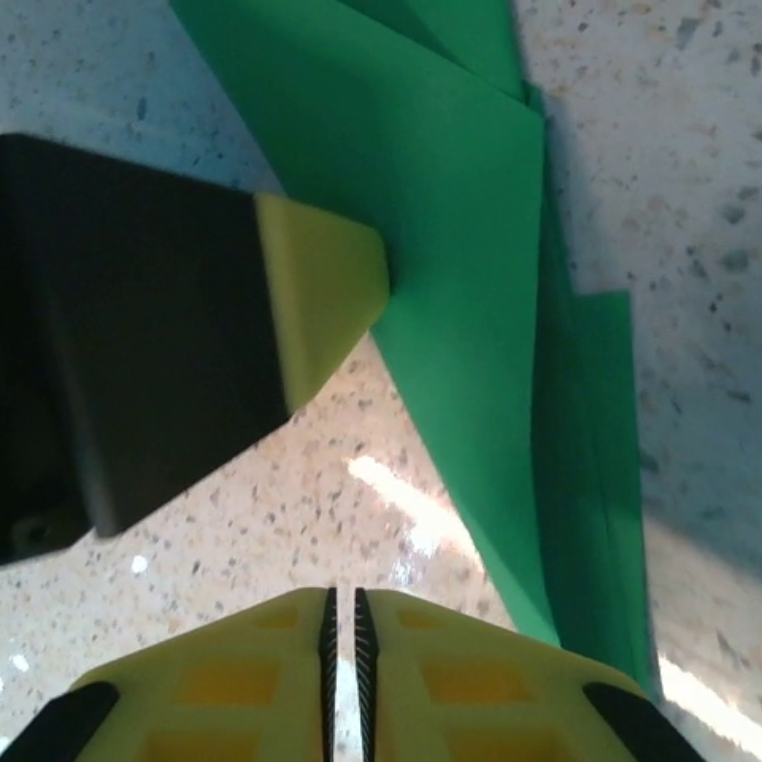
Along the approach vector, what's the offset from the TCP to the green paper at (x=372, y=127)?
Close to 0.066 metres.
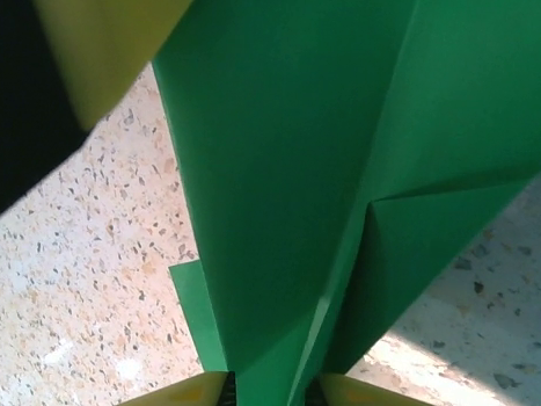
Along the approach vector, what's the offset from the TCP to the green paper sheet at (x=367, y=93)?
Close to 0.023 metres.
